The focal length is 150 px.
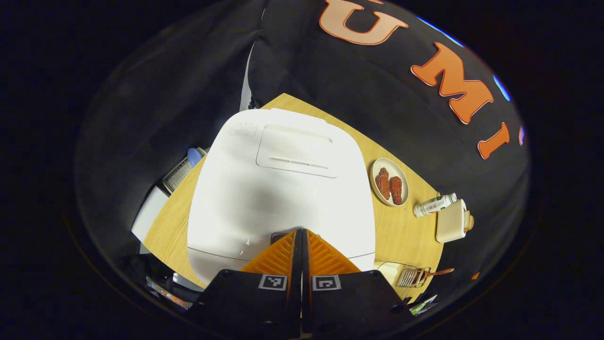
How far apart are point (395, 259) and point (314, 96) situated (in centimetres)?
87.3

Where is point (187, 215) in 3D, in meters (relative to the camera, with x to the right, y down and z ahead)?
(-0.276, 0.117, 0.269)

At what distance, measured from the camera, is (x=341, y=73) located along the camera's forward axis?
1.661ft

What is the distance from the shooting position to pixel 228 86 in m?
0.633

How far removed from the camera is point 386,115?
55.9cm

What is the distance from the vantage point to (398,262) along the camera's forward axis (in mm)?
351

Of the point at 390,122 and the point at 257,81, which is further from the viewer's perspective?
the point at 257,81

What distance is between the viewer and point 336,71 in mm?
509

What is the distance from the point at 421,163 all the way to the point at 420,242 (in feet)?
1.541

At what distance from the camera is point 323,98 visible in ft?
2.174

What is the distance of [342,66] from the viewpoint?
1.565ft

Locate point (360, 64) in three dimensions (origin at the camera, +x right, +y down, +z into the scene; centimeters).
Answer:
(23.5, -49.3, 43.1)

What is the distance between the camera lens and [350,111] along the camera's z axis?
64.5 cm

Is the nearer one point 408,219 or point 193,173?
point 193,173

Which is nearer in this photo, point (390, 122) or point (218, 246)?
point (218, 246)

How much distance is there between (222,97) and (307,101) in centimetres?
48.0

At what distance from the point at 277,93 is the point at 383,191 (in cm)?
79.4
